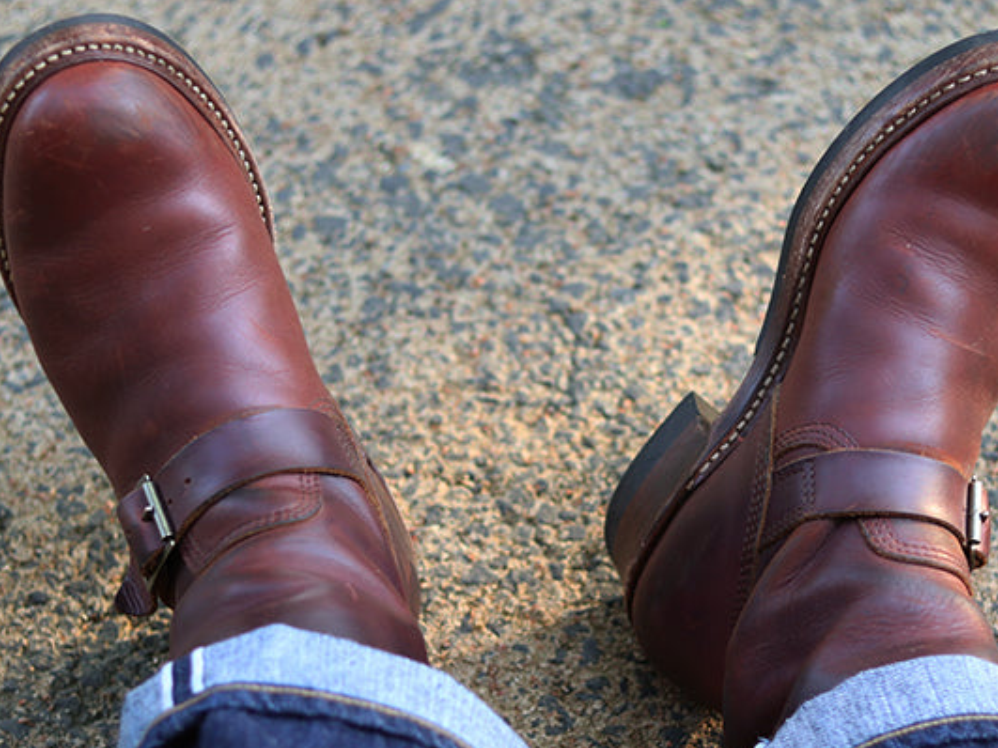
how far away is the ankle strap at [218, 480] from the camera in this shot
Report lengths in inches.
Depth: 28.6 in.
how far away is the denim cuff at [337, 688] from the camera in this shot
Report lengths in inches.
Depth: 24.3 in.
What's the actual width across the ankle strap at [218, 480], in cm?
It's about 2.5 cm across.
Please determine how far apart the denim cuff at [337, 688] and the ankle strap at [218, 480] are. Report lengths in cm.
Roughly 14.1 cm in a straight line.
